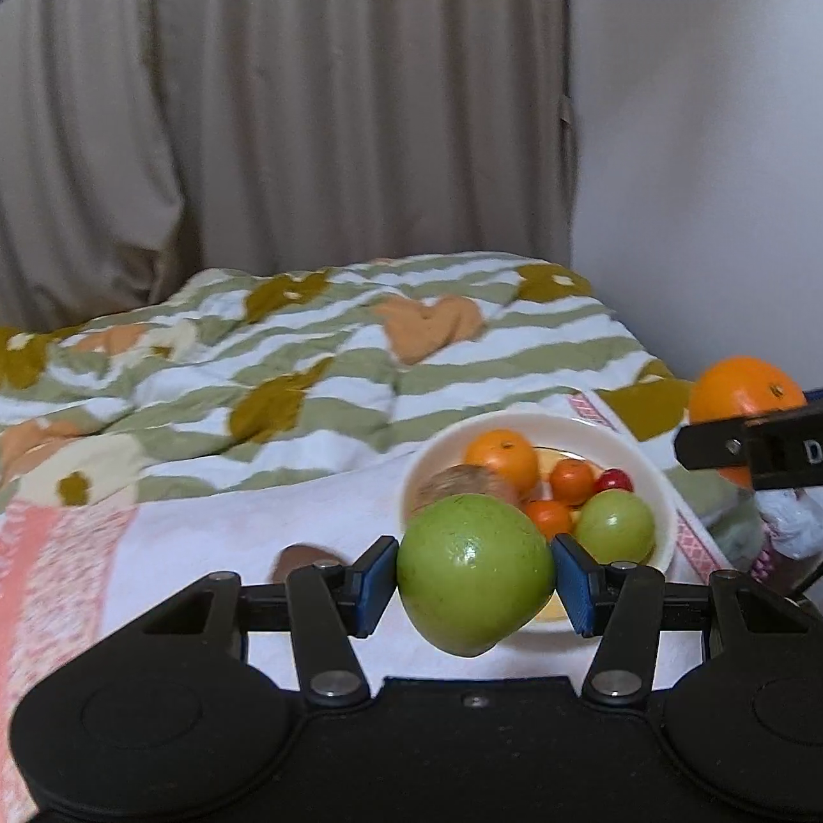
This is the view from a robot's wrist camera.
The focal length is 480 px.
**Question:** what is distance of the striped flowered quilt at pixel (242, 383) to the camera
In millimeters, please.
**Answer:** Looks like 809 millimeters.

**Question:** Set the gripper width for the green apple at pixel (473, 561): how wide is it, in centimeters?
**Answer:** About 4.6 centimeters across.

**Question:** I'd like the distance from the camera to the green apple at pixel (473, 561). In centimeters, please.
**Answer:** The green apple at pixel (473, 561) sits about 12.6 centimeters away.

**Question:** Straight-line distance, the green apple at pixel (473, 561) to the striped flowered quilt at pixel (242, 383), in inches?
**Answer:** approx 32.2 inches

